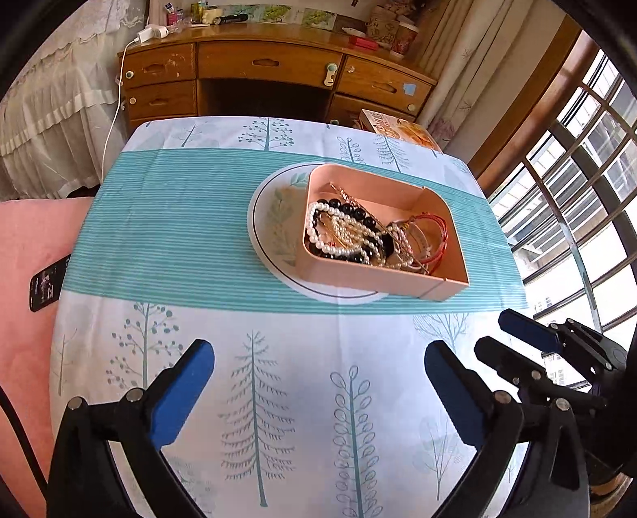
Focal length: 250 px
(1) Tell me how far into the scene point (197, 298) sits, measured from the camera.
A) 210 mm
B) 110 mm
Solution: A
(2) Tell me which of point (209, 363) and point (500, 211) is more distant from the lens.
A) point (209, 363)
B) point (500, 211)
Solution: B
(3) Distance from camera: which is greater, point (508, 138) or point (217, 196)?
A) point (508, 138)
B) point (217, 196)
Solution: A
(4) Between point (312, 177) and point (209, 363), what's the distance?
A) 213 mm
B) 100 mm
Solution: A
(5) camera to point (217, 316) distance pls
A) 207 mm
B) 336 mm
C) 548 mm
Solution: A
